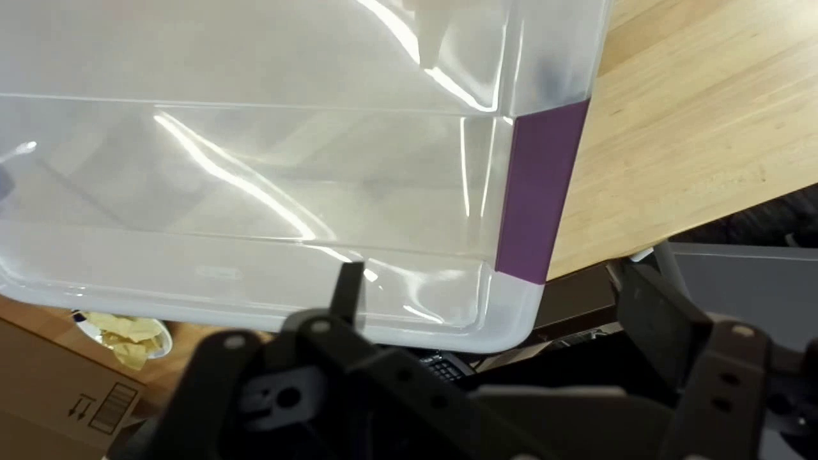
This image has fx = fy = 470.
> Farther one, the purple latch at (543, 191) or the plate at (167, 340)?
Of the purple latch at (543, 191) and the plate at (167, 340), the more distant from the viewpoint is the plate.
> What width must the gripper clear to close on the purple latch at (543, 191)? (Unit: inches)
The purple latch at (543, 191) measures 1.2 inches across.
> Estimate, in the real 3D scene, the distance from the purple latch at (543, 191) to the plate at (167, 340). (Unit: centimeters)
Between the purple latch at (543, 191) and the plate at (167, 340), the distance is 61.0 centimeters.
